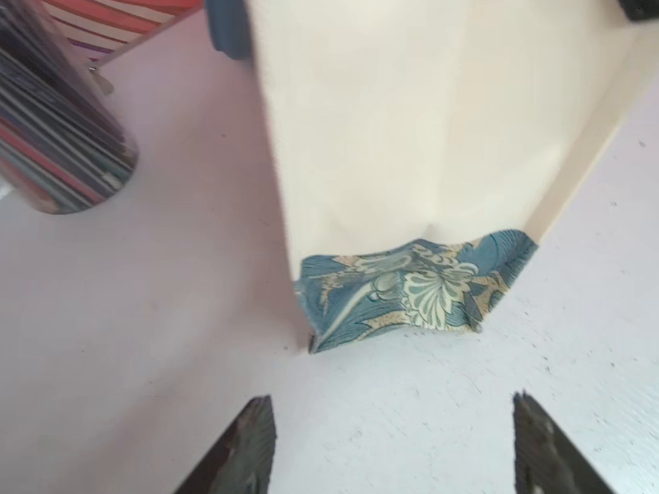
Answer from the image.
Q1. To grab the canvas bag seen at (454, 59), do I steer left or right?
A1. right

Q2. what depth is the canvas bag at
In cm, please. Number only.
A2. 12.2

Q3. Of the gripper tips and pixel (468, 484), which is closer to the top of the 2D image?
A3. the gripper tips

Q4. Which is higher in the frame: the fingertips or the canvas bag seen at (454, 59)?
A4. the canvas bag seen at (454, 59)

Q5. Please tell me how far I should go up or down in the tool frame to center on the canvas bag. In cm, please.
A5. up by 6.6

